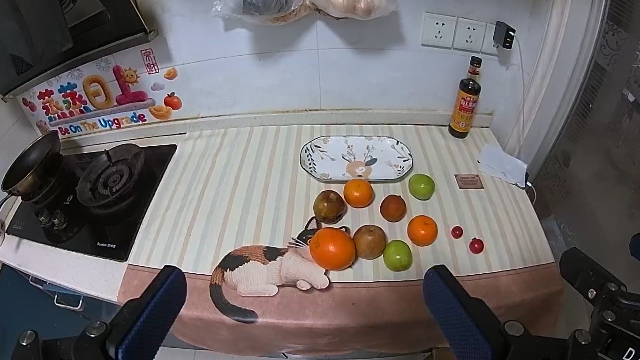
(1) In a copy of this image mirrored left-to-right, is the big orange at (333, 248) to the right or left of the sauce bottle at (466, 98)? Answer in JSON.
Solution: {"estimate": "right"}
(2) Numbering the items starting from the image's right edge, which gets number 1, the gas stove at (110, 183) or the big orange at (333, 248)? Answer in JSON.
Solution: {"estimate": "the big orange"}
(3) From the camera's viewpoint, would 'go left of the gas stove at (110, 183)' be a good hint for finding the sauce bottle at (466, 98)? Answer in JSON.
Solution: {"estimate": "no"}
(4) To put the white cloth at (501, 164) dead centre, is aiming the camera a bit more to the left the correct fix? Answer in JSON.
Solution: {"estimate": "no"}
(5) For a person standing where the camera is and facing the same way, which hand, left or right, is farther from the small card at (469, 180)? Answer in JSON.
Solution: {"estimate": "left"}
(6) If the camera turned toward the small card at (469, 180) and badly overshot, from which edge of the view would the small card at (469, 180) leave, left or right? Answer in JSON.
Solution: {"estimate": "left"}
